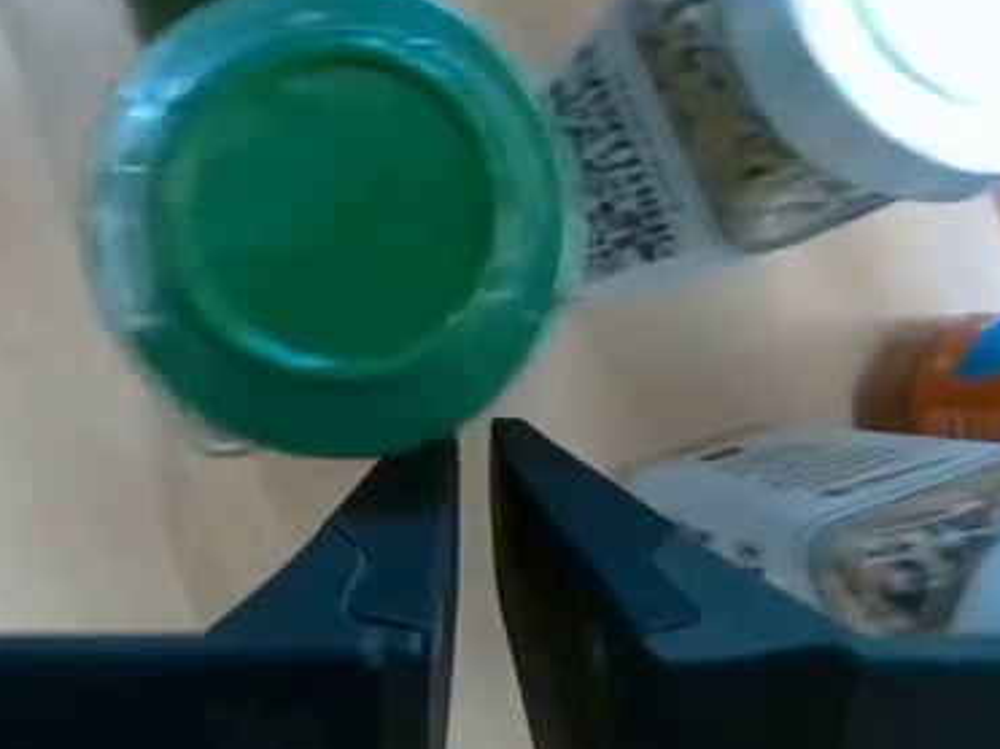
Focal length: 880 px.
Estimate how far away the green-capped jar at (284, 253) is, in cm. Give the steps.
True span ≈ 4.3 cm
Edge pixels: (147, 370), (507, 65)
Span in the image = √((507 − 147)² + (370 − 65)²) = 472 px
Distance = focal length × true span ÷ span in the image = 880 × 4.3 ÷ 472 = 8.0 cm
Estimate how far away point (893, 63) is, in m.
0.085
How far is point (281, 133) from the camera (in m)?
0.077
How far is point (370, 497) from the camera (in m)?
0.082
